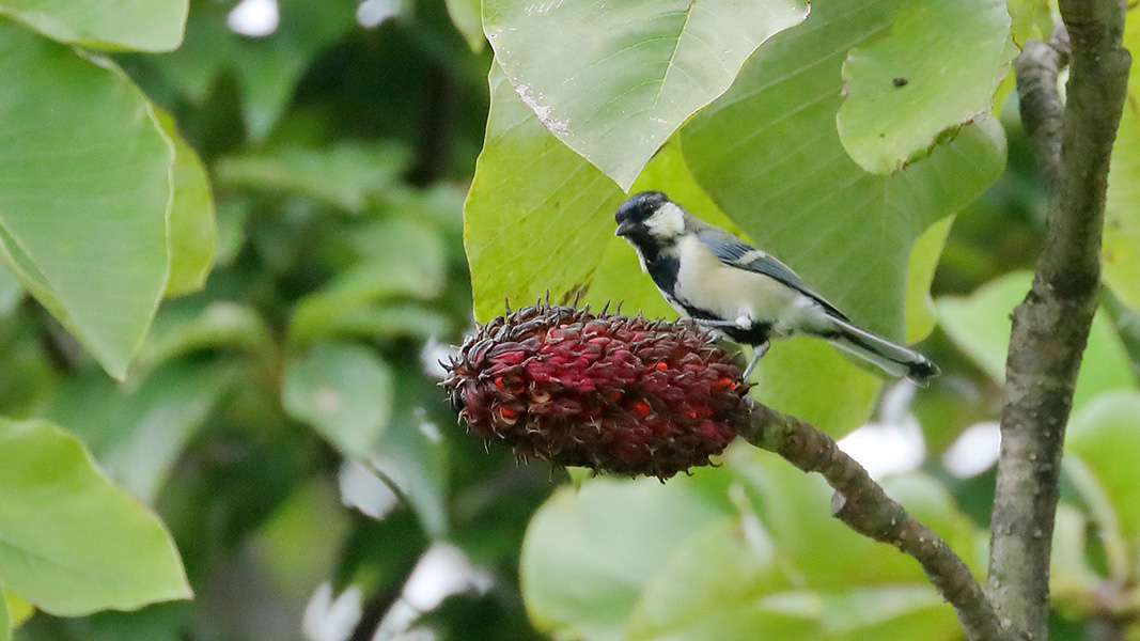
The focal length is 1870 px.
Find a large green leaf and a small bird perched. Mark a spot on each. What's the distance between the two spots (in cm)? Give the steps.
Large green leaf: pixel (597, 265), depth ≈ 75.9 cm
Small bird perched: pixel (745, 287), depth ≈ 82.0 cm
Gap across the image ≈ 6.6 cm
Depth gap = 82.0 − 75.9 = 6.1 cm
Distance = √(gap across the image² + depth gap²) = √(6.6² + 6.1²) = 9.0 cm
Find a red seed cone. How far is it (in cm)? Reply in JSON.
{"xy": [598, 390], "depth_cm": 65.9}
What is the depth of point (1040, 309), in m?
0.73
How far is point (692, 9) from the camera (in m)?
0.66
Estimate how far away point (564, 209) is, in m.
0.73
